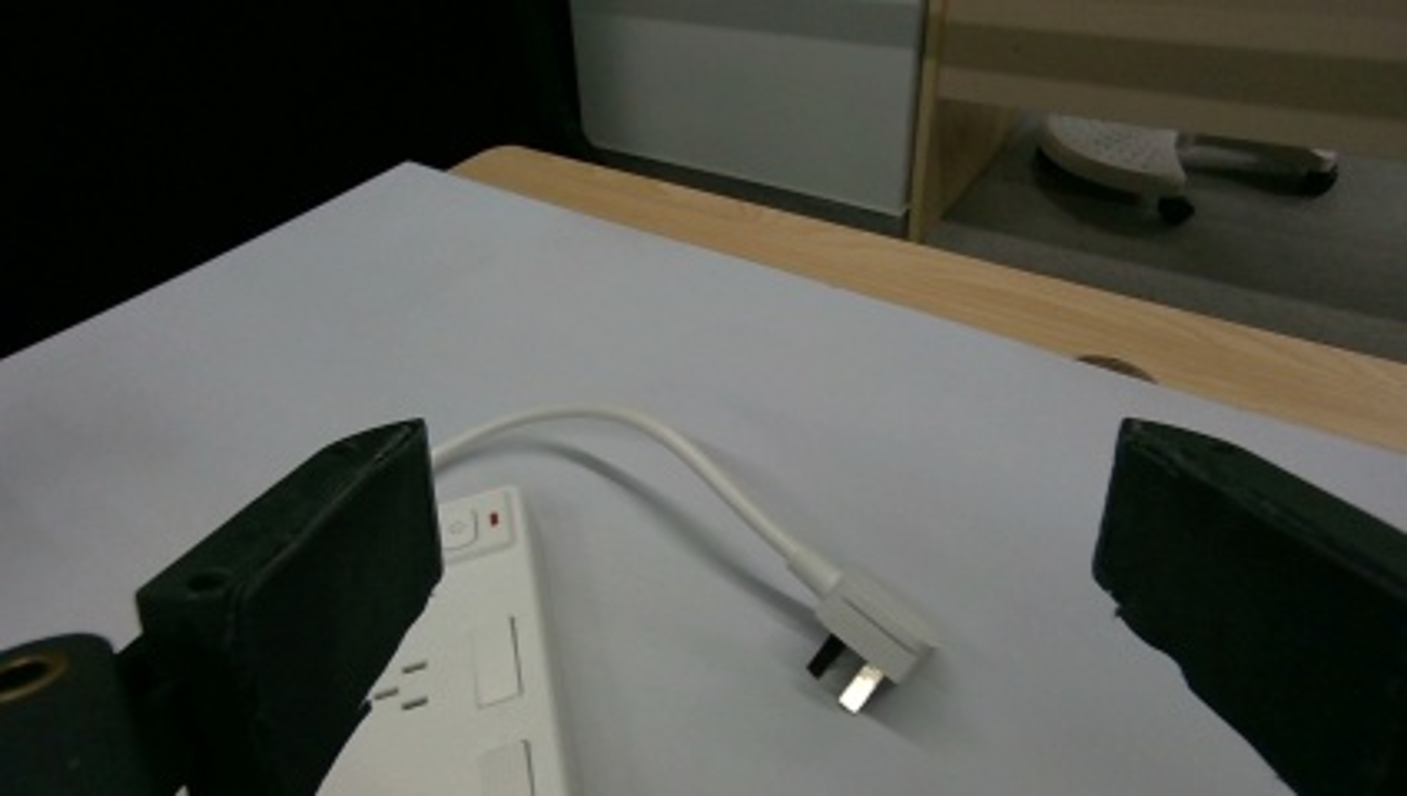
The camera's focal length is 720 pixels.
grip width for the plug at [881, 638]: 0.031 m
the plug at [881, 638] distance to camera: 0.216 m
